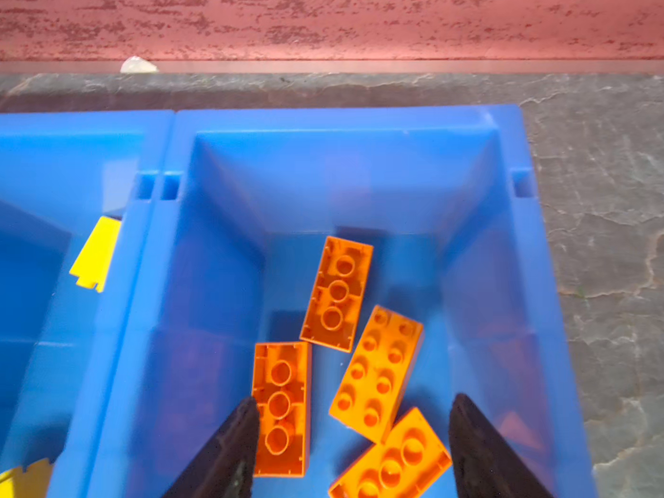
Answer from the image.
The horizontal direction the yellow lego @ 94,259 must move in the image to reach the oblong orange lego @ 338,293 is right.
The displacement taking the orange brick @ 379,487 to the yellow lego @ 94,259, expressed in the camera's left/right, up/down and forward/back, is 18.1 cm to the left, 11.5 cm up and 3.0 cm forward.
In this shot, the vertical image direction of the orange brick @ 379,487 with respect to the oblong orange lego @ 338,293 is down.
